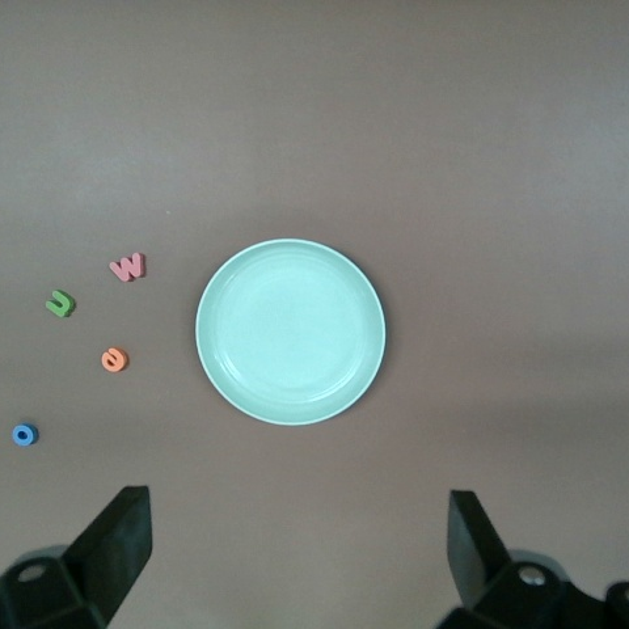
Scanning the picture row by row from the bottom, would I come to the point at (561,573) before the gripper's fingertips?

yes

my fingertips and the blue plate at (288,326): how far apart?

0.391 metres

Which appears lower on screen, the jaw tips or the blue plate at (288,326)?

the jaw tips

